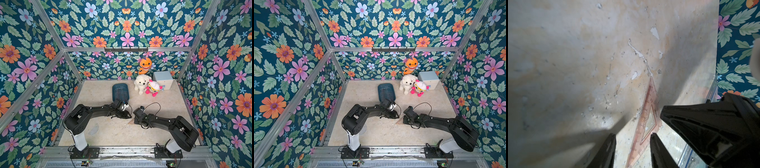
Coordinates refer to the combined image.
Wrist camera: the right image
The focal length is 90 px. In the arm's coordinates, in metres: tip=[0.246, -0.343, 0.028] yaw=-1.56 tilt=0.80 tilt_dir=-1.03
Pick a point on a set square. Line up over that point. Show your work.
Set square: at (647, 116)
Going straight down, the gripper lands at: (634, 137)
Gap right in the picture ≈ 0.043 m
Gap up in the picture ≈ 0.003 m
Picture right, in the arm's axes = (cos(yaw), sin(yaw)) = (cos(-1.56), sin(-1.56)) = (0.011, -1.000)
Picture up, in the arm's axes = (-sin(yaw), cos(yaw)) = (1.000, 0.011)
Move = gap right × picture right + gap up × picture up = 0.043 × (0.011, -1.000) + 0.003 × (1.000, 0.011) = (0.003, -0.043) m
Goal = tip + move = (0.246, -0.343) + (0.003, -0.043) = (0.249, -0.386) m
Length of the move = √(0.003² + (-0.043)²) = 0.043 m
Already lined up (within 0.02 m)? 0.043 ≥ 0.02, so no
